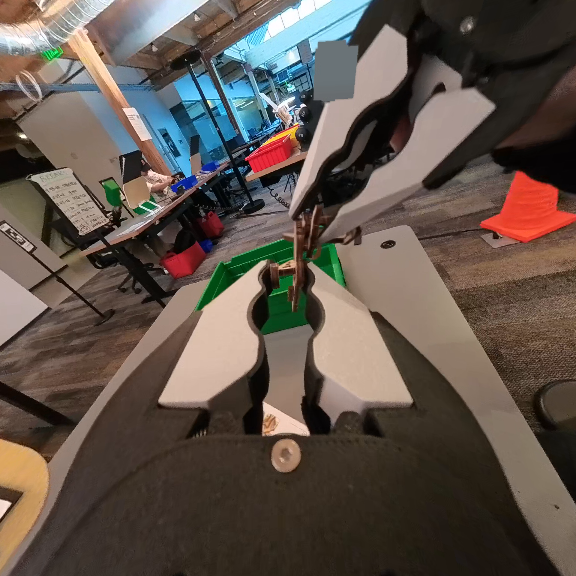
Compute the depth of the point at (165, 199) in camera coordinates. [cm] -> 287 centimeters
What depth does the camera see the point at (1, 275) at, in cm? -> 342 centimeters
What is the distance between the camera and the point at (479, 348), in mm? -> 322 millimeters
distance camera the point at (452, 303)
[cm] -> 39 centimeters
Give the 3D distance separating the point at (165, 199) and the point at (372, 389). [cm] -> 335 centimeters
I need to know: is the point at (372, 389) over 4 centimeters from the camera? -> yep
